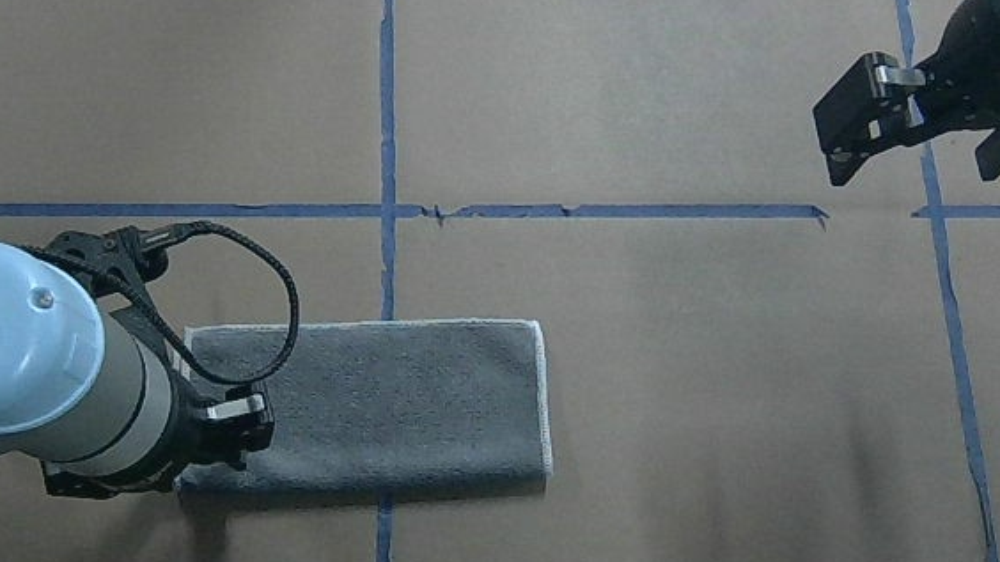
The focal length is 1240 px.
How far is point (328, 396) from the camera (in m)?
0.837
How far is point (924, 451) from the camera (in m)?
0.834
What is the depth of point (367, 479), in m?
0.814
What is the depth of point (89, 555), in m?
0.806
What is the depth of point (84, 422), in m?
0.546
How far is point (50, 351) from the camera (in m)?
0.491
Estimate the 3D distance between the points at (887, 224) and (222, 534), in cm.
51.9
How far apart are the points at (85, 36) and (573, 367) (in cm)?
44.7
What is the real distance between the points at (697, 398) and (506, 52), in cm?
30.3
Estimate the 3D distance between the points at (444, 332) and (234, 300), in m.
0.149
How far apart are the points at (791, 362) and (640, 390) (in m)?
0.107
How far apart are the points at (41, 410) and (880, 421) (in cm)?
58.0
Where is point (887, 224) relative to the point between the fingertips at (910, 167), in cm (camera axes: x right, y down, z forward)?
5.1, 1.5, 17.0
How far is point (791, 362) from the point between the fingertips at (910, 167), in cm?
17.9
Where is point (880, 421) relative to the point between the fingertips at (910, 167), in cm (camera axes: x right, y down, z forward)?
2.8, 15.4, 12.3
